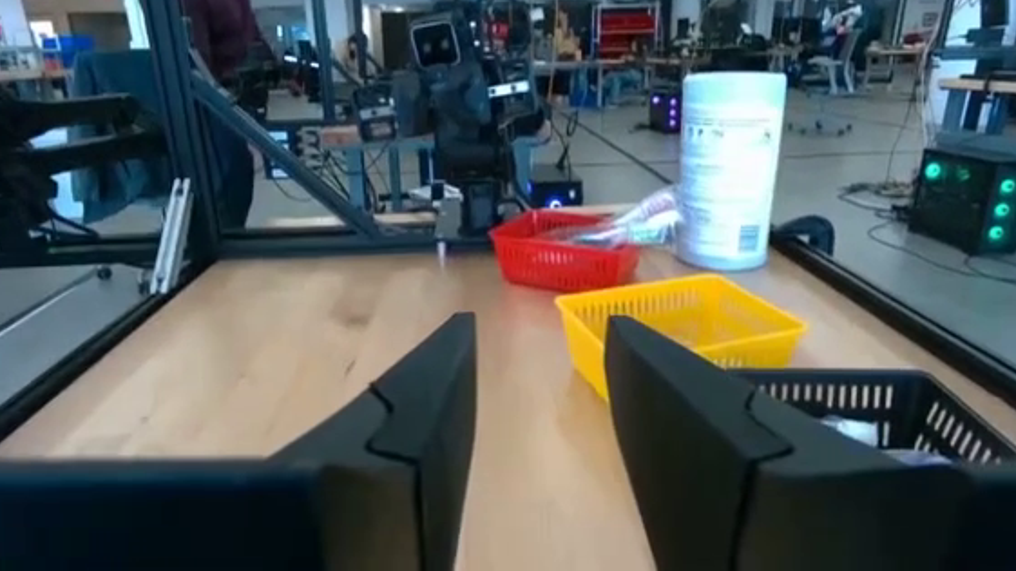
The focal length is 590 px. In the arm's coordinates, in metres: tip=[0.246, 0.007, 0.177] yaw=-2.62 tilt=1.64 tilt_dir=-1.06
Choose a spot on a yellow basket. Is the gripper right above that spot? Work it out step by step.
Yellow basket: at (685, 316)
Spot straight below the gripper: below the image
Error right in the image ≈ 0.150 m
Error up in the image ≈ 0.370 m
Image right, in the arm's axes = (cos(yaw), sin(yaw)) = (cos(-2.62), sin(-2.62)) = (-0.867, -0.498)
Image up, in the arm's axes = (-sin(yaw), cos(yaw)) = (0.498, -0.867)
Move = error right · image right + error up · image up = 0.150 · (-0.867, -0.498) + 0.370 · (0.498, -0.867) = (0.054, -0.395) m
Goal = tip + move = (0.246, 0.007) + (0.054, -0.395) = (0.300, -0.388) m
Distance to move = √(0.054² + (-0.395)²) = 0.399 m
Lined up (within 0.02 m)? 0.399 ≥ 0.02, so no
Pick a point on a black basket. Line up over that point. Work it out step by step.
Black basket: at (899, 399)
Spot straight below the gripper: below the image
Error right in the image ≈ 0.233 m
Error up in the image ≈ 0.215 m
Image right, in the arm's axes = (cos(yaw), sin(yaw)) = (cos(-2.62), sin(-2.62)) = (-0.867, -0.498)
Image up, in the arm's axes = (-sin(yaw), cos(yaw)) = (0.498, -0.867)
Move = error right · image right + error up · image up = 0.233 · (-0.867, -0.498) + 0.215 · (0.498, -0.867) = (-0.095, -0.302) m
Goal = tip + move = (0.246, 0.007) + (-0.095, -0.302) = (0.151, -0.295) m
Distance to move = √((-0.095)² + (-0.302)²) = 0.317 m
Lined up to begin with (within 0.02 m)? 0.317 ≥ 0.02, so no
